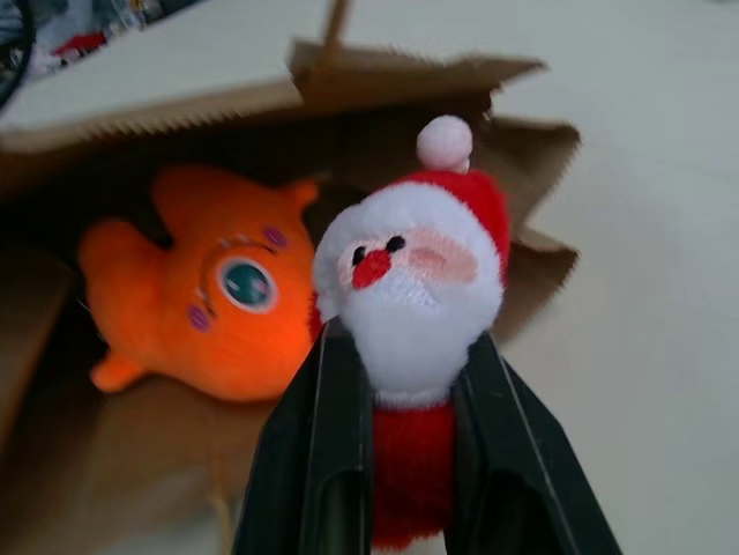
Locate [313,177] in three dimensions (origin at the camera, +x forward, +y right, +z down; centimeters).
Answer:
(24.3, -2.7, -5.3)

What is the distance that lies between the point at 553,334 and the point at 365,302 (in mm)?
135

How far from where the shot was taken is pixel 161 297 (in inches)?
7.11

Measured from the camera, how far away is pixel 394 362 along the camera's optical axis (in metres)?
0.067

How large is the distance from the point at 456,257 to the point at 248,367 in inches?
4.50

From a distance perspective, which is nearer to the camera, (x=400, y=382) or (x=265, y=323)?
(x=400, y=382)

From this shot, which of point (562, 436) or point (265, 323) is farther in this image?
point (265, 323)

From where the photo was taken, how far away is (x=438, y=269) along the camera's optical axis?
7.2 centimetres

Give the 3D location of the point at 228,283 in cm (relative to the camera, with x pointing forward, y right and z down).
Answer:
(17.2, -5.1, 0.3)

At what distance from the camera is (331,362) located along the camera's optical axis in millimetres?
68

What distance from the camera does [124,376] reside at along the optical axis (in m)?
0.190

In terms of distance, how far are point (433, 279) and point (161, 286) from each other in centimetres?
14.5

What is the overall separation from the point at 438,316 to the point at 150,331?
146 mm

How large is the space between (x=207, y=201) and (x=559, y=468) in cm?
17.4

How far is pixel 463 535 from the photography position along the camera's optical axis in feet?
0.211

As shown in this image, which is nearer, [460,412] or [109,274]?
[460,412]

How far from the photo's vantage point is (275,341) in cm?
16.7

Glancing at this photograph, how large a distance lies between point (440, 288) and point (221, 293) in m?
0.120

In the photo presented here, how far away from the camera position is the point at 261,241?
18.6 centimetres

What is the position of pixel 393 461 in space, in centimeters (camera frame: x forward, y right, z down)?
(6.5, 0.4, 2.6)

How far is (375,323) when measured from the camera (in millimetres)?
69
